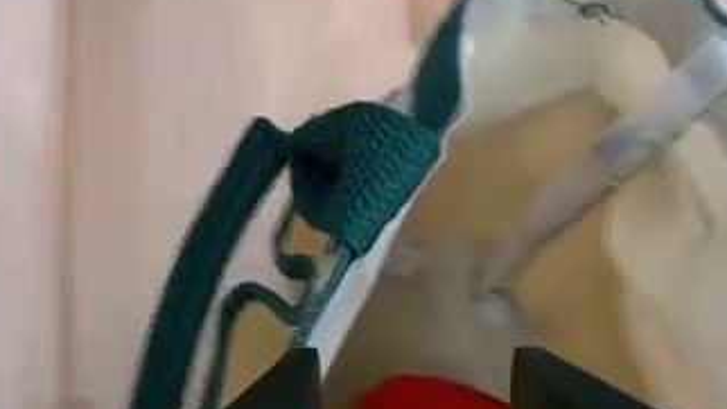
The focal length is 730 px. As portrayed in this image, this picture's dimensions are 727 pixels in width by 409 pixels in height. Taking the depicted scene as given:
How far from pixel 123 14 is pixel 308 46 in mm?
77

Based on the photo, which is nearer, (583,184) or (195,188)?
(583,184)

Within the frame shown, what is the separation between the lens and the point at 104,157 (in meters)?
0.279

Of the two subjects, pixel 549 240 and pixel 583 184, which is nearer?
pixel 583 184

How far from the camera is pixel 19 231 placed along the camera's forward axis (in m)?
0.261

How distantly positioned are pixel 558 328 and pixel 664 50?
10.1cm

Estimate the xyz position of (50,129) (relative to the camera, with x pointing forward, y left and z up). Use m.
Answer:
(0.280, 0.119, 0.028)

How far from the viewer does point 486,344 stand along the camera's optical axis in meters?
0.260

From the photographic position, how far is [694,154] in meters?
0.170

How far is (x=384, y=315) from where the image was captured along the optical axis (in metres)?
0.260

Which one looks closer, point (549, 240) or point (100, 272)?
point (549, 240)

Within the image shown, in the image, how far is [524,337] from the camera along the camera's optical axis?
0.261 metres

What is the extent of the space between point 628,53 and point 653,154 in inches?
0.98

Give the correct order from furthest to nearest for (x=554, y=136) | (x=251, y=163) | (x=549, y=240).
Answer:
(x=549, y=240) → (x=554, y=136) → (x=251, y=163)

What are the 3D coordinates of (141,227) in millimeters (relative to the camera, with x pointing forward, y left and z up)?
(269, 82, -9)

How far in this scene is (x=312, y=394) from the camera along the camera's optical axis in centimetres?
9.0

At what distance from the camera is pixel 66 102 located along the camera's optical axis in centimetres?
28.6

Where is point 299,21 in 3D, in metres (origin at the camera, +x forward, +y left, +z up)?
(0.322, 0.028, 0.078)

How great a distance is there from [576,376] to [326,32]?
0.252m

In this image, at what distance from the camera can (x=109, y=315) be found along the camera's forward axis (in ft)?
0.831

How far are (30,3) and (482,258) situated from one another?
0.208 m

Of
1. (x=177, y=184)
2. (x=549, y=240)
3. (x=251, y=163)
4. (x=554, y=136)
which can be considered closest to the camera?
(x=251, y=163)
